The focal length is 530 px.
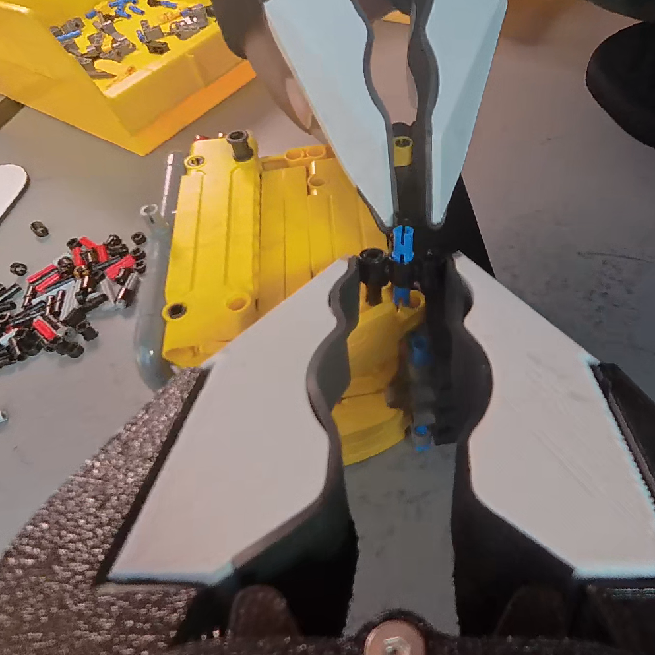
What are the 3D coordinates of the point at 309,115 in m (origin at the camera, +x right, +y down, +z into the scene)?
(-0.003, -0.069, 0.171)

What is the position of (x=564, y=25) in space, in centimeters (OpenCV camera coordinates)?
(17.9, -22.6, 36.4)

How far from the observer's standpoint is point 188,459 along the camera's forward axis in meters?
0.082

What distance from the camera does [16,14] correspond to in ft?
1.029

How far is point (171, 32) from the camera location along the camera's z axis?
0.495 meters

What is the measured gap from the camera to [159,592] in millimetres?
66

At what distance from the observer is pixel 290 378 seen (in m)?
0.095

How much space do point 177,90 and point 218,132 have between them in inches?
1.42

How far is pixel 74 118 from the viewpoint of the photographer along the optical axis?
0.418 meters

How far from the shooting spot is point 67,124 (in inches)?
17.47

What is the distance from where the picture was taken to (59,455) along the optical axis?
255mm

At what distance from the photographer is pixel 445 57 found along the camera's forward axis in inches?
5.37

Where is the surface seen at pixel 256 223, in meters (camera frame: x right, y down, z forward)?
(-0.019, -0.033, 0.170)
